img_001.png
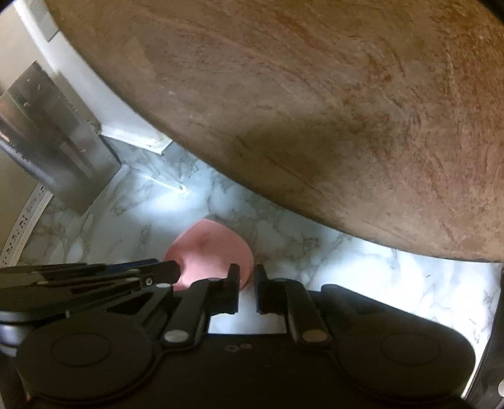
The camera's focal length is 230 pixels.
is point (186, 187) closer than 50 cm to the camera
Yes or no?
Yes
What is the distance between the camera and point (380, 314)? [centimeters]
About 6.1 cm from the camera.
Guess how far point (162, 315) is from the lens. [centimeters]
The camera is 7.1 cm from point (162, 315).
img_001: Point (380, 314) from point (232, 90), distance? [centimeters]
About 10.5 cm, straight-line.
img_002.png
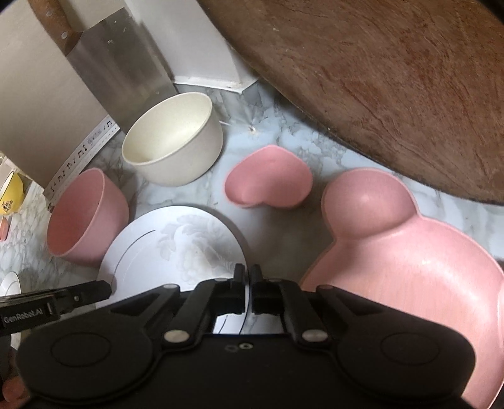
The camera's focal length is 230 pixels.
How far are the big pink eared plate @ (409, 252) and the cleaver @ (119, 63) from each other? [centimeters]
Estimated: 35.2 cm.
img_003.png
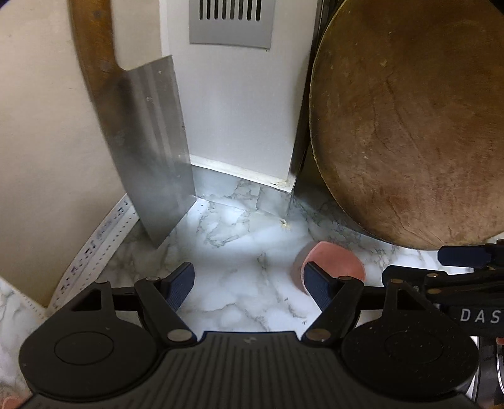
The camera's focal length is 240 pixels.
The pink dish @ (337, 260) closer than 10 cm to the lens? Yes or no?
No
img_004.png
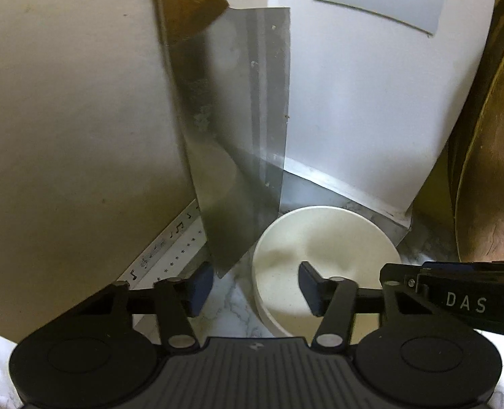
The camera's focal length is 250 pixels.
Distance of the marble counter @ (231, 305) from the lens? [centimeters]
Looks like 19.7 cm.
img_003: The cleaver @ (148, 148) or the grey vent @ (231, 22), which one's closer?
The grey vent is nearer.
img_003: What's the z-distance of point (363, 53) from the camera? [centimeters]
It's roughly 12.7 cm from the lens.
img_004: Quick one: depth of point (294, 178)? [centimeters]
Roughly 22.6 cm from the viewpoint.
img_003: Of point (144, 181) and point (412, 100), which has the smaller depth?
Going with point (412, 100).
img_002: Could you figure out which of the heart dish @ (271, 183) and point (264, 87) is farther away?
Point (264, 87), it's more distant.
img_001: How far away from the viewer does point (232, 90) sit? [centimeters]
It's roughly 9.4 cm from the lens.
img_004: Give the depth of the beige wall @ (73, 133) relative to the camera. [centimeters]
The camera is 7.5 cm from the beige wall @ (73, 133).
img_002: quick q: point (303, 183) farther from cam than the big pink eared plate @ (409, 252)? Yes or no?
Yes
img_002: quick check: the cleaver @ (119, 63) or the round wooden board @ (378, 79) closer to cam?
The round wooden board is nearer.
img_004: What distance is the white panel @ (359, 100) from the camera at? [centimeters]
I'd estimate 15.5 cm.
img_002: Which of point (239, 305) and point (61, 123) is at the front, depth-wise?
Point (239, 305) is the nearer one.
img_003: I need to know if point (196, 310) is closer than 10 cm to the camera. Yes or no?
No
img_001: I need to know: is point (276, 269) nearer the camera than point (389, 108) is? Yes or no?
No
